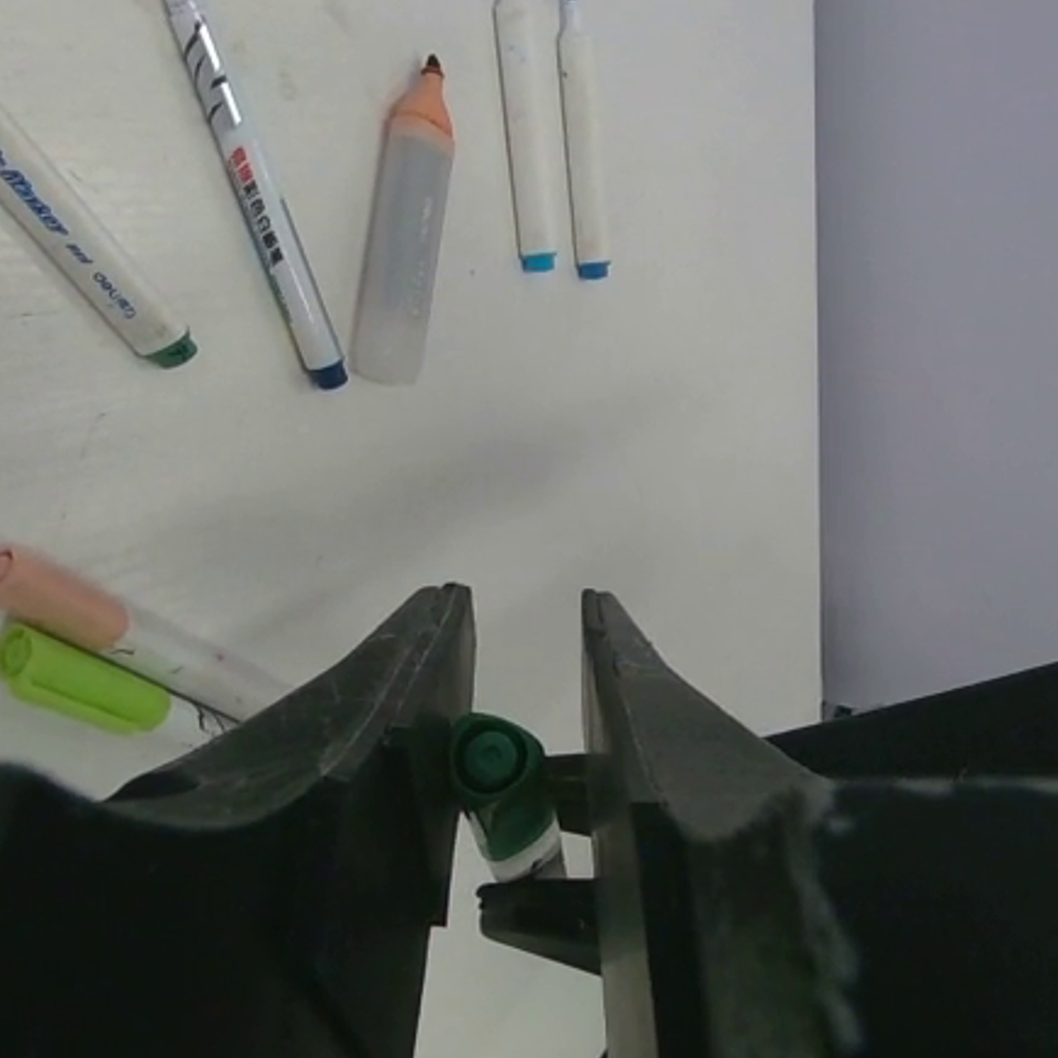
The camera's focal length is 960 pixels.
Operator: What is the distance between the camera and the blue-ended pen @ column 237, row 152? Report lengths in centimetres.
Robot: 23.5 centimetres.
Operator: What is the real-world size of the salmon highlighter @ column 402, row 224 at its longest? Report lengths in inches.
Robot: 4.1 inches.
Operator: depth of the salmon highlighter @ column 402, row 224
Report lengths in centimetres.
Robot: 28.3 centimetres.
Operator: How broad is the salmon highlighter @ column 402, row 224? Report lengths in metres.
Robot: 0.022 metres.
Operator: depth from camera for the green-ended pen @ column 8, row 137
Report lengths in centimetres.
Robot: 18.6 centimetres.
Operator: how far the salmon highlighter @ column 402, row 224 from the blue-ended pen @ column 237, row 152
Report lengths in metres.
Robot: 0.059 metres.
